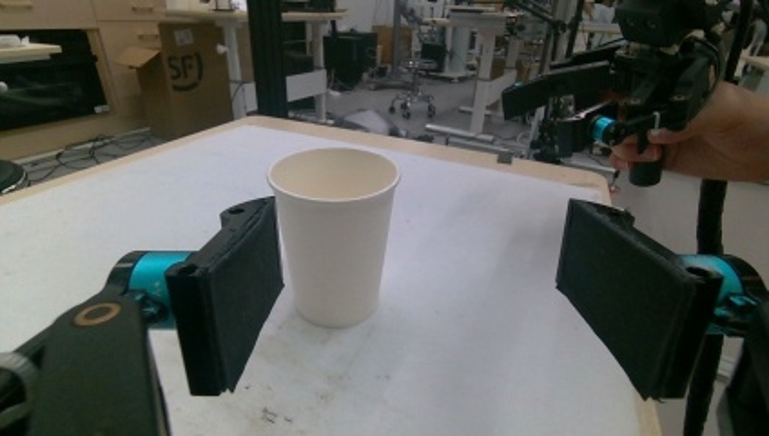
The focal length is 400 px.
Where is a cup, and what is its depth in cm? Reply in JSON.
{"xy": [334, 237], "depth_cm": 19.8}
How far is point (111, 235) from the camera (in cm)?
31.6
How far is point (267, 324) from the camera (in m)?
0.237
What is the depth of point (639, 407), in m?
0.199
